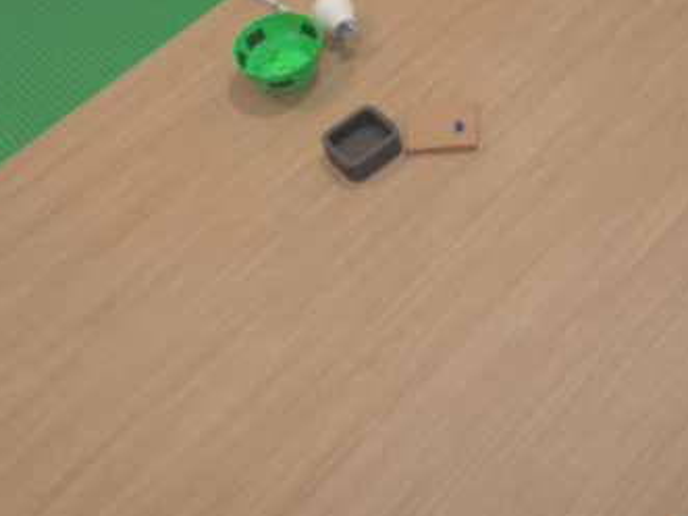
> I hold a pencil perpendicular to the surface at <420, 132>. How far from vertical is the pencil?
0°
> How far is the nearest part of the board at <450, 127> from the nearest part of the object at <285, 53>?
120 mm
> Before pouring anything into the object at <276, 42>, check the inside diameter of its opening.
106 mm
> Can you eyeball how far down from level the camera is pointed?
57°
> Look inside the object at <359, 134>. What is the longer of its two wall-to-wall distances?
60 mm
